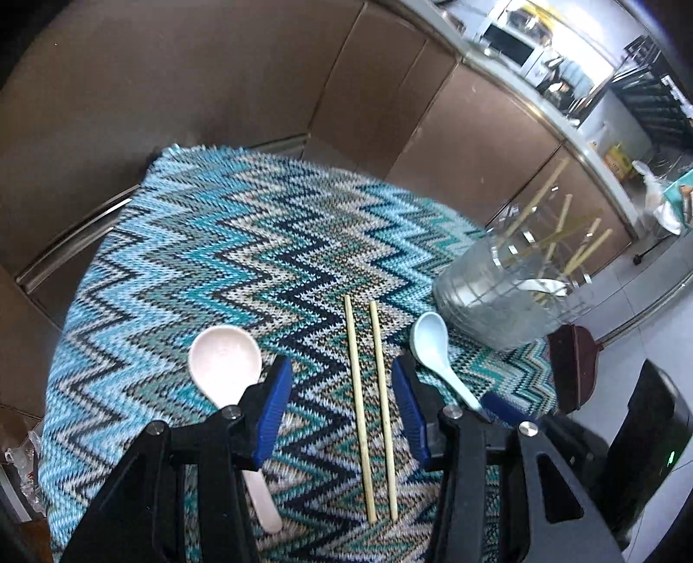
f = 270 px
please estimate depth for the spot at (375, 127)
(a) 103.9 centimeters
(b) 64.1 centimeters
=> b
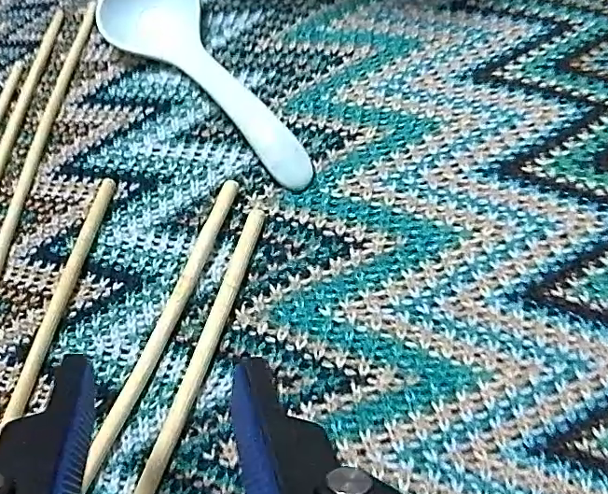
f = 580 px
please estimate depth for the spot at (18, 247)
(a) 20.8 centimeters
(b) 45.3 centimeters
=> a
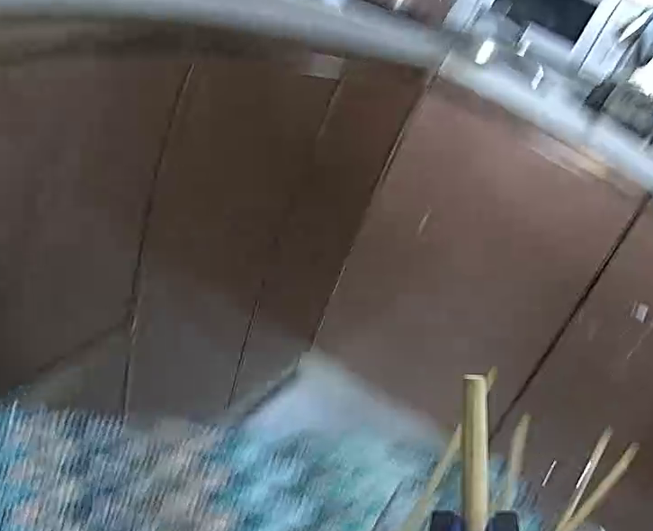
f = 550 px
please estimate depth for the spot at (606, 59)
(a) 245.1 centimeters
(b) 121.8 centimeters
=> b
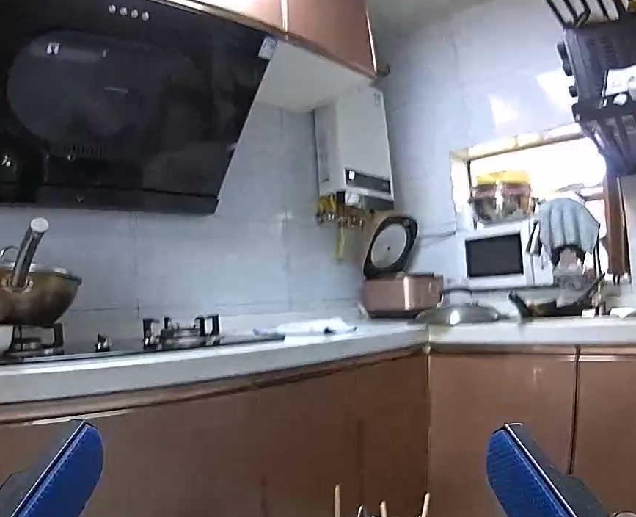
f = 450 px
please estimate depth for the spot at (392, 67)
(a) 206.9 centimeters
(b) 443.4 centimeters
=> a
